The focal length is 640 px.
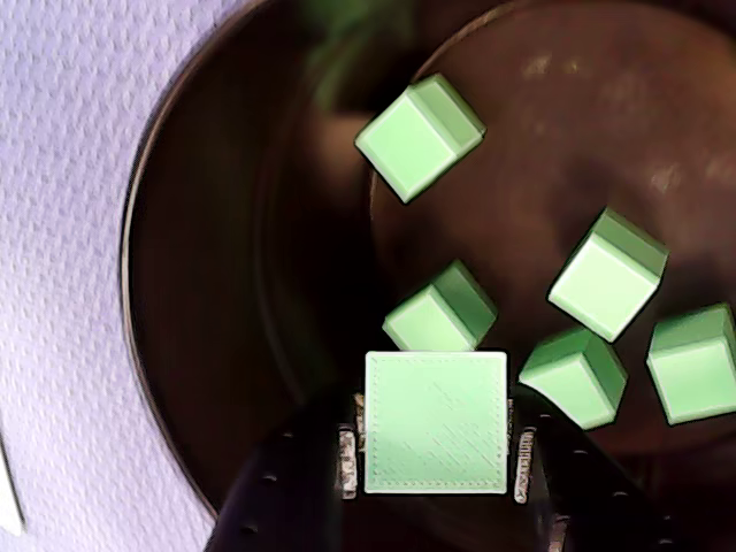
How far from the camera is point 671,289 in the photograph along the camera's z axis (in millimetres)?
180
